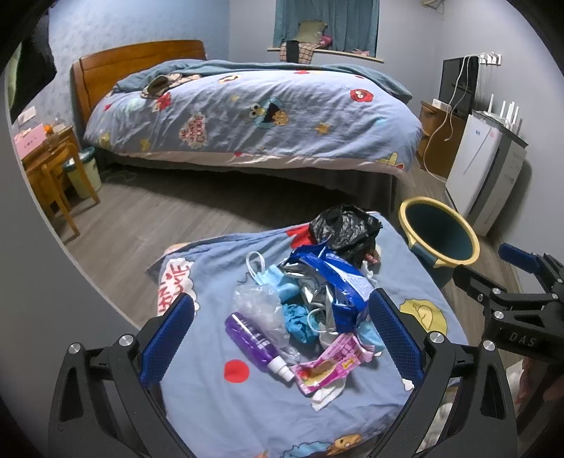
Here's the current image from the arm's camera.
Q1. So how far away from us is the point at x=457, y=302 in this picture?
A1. Roughly 567 mm

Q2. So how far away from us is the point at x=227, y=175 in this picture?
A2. Roughly 1076 mm

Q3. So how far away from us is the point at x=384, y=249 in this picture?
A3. Roughly 430 mm

